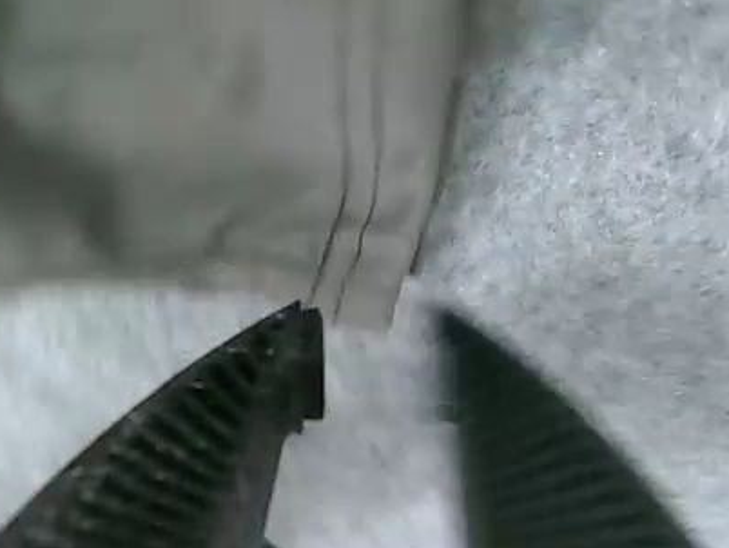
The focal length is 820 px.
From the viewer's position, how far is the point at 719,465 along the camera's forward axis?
20.6 centimetres

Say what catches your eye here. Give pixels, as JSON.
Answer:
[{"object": "olive shirt", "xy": [147, 33]}]

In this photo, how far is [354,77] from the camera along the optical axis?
15.8 centimetres

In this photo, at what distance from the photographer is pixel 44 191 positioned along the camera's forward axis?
6.94 inches

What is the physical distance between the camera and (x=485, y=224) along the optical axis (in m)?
0.180

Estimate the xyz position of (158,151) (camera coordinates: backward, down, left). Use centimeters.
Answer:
(-17.0, -2.5, 4.3)

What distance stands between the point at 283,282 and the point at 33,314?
2.56 inches

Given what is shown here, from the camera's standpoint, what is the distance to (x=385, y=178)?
16.8 centimetres

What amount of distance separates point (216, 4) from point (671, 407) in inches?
5.47

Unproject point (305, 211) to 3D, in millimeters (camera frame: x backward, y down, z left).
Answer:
(-174, -13, 12)

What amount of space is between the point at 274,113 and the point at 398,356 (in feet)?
0.220

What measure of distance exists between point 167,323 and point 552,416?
11.1 centimetres

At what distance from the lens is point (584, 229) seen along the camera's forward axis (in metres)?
0.179

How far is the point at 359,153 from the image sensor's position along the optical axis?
165mm

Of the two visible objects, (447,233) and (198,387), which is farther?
(447,233)

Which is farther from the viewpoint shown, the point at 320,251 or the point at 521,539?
the point at 320,251

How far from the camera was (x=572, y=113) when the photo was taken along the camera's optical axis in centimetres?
16.6

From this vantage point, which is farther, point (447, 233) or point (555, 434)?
point (447, 233)
